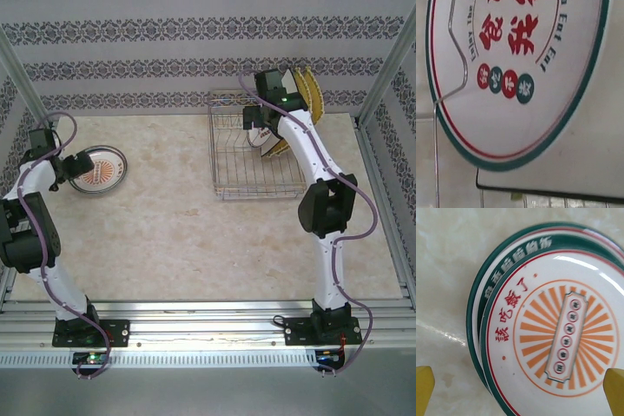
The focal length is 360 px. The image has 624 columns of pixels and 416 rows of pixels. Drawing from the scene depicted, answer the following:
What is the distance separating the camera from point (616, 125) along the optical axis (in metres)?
0.167

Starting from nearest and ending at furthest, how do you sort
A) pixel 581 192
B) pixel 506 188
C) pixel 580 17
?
pixel 580 17
pixel 581 192
pixel 506 188

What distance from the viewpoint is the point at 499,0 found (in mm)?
212

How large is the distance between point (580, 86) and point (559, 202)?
0.168 m

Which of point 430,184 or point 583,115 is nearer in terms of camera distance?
point 583,115

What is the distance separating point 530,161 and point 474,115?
71mm

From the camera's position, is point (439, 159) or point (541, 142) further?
point (439, 159)

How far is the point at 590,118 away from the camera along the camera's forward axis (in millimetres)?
180

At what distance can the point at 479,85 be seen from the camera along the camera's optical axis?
23.1 centimetres

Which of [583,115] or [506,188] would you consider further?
[506,188]

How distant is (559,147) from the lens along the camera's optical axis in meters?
0.197

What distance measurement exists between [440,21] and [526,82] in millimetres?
112

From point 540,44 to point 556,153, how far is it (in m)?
0.059

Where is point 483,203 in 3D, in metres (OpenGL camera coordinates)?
(-0.028, -0.074, -0.280)

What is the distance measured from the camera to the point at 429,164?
27.7cm

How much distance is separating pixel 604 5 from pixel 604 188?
0.272 feet

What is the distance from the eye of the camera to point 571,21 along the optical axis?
0.534 feet

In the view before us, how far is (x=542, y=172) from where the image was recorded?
203mm

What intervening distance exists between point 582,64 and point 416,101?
0.562ft

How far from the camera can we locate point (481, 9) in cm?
22.8

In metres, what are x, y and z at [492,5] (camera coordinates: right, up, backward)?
(-0.017, 0.061, -0.218)

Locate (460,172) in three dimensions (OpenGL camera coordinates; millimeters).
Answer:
(-46, -52, -280)

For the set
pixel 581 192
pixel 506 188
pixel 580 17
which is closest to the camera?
pixel 580 17
